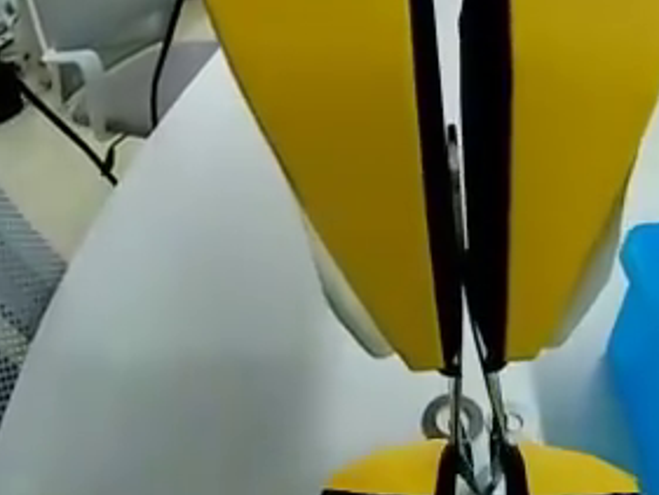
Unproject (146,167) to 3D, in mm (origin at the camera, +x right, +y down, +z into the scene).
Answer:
(-117, -46, 293)

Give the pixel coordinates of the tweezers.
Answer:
[498,395]

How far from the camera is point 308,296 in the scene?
19.9 cm

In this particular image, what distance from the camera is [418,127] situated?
1.67 inches

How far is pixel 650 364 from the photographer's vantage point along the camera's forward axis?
0.113 meters

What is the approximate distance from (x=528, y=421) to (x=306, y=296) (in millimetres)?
97

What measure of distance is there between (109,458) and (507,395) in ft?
0.470

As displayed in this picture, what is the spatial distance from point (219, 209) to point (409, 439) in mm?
151

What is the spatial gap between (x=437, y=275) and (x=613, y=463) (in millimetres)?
125

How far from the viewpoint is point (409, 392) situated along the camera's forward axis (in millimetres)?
160

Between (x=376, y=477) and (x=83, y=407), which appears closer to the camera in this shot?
(x=376, y=477)

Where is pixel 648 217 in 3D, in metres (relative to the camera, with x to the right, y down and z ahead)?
(0.150, -0.014, 0.201)

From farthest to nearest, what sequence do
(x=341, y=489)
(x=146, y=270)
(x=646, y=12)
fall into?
(x=146, y=270) > (x=341, y=489) > (x=646, y=12)

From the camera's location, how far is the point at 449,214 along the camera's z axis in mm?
48

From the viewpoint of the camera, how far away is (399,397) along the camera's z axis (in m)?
0.159

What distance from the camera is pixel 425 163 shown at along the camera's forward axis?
4.4cm

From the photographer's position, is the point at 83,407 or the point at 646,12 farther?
the point at 83,407

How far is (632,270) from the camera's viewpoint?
0.387 feet
